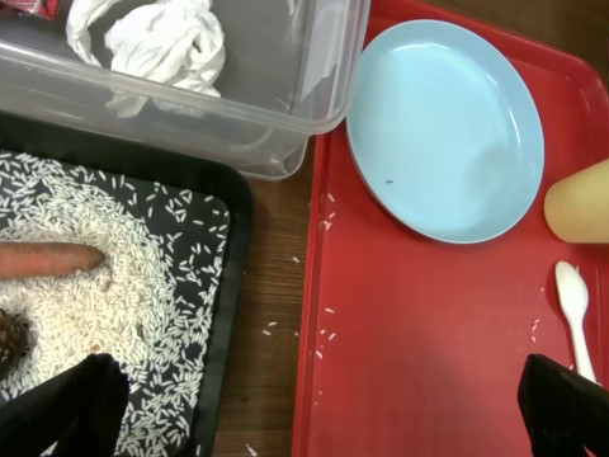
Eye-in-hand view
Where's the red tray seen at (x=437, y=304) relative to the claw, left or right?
right
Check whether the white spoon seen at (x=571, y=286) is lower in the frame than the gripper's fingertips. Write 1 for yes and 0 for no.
0
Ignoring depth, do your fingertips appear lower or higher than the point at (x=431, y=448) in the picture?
higher
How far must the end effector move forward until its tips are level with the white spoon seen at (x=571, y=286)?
22.8 centimetres
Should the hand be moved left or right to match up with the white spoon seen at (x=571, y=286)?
right
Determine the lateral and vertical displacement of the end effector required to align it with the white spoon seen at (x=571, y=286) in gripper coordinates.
21.8 centimetres right; 12.9 centimetres down
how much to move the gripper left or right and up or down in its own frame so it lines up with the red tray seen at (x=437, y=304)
8.9 centimetres right; 12.0 centimetres down
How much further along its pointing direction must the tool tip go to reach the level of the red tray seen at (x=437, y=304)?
19.1 centimetres
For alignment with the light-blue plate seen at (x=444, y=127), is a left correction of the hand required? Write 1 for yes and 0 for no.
0
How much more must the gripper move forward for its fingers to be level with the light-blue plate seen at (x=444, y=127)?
27.6 centimetres
